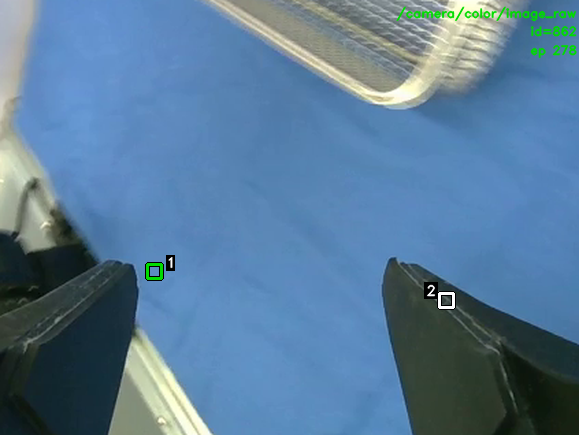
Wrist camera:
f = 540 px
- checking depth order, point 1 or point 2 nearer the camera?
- Point 2
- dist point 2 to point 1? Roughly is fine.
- ~44 centimeters
